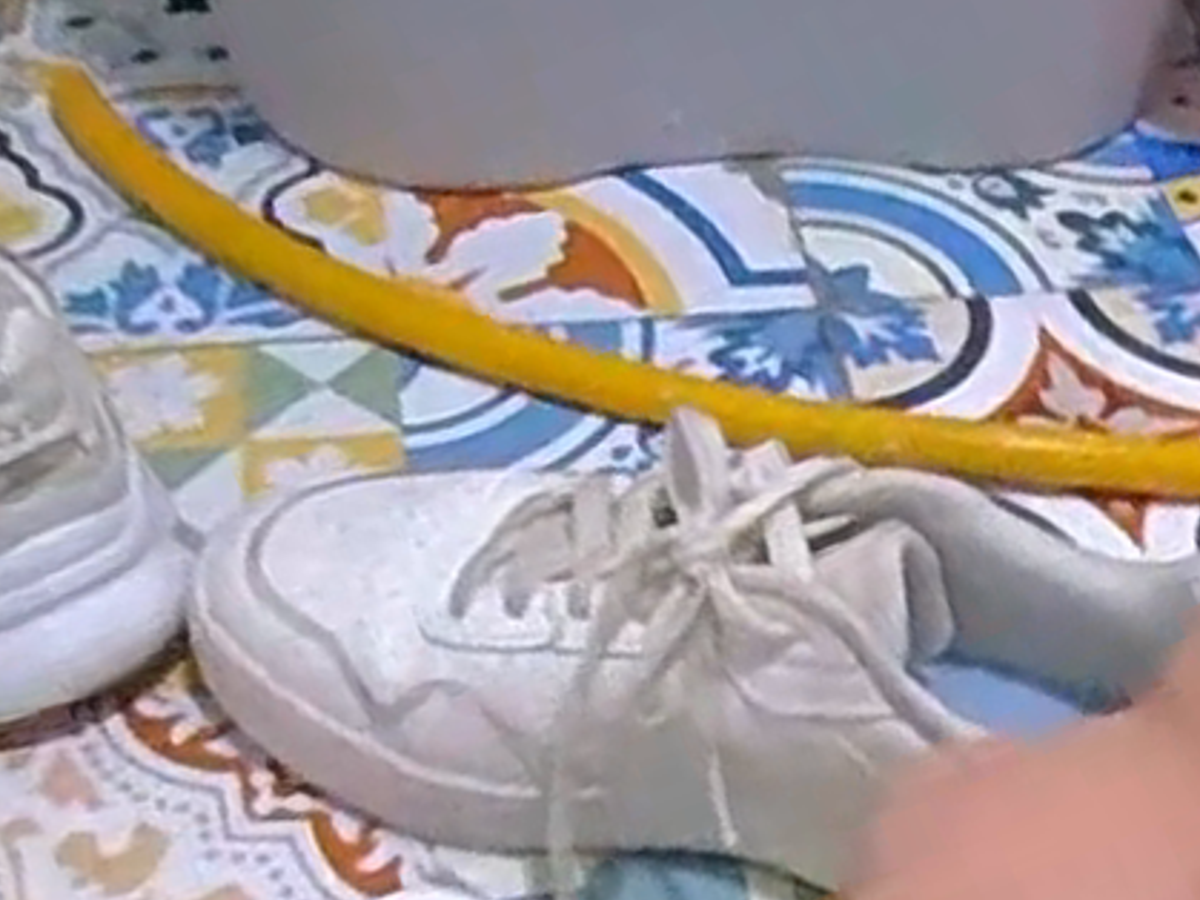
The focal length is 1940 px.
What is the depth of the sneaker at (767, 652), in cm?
50.0
